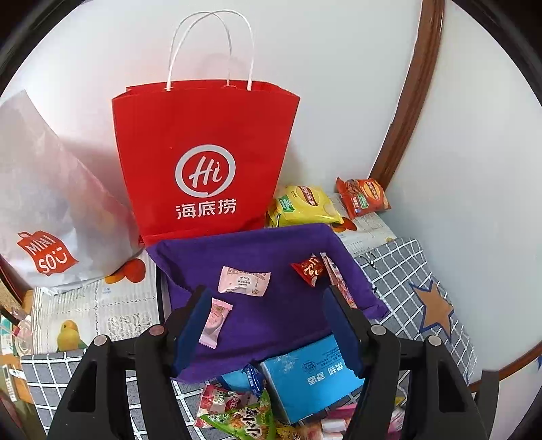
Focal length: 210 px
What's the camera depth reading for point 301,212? From where the picture was taken, point 301,212 is about 42.6 cm away.
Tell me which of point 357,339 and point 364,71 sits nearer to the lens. Comparing how far point 357,339 and point 364,71 are from the camera, the nearer is point 357,339.
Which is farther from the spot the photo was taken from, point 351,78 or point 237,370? As for point 351,78 and point 237,370, the farther away is point 351,78.
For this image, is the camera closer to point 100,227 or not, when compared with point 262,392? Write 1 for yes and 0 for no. 0
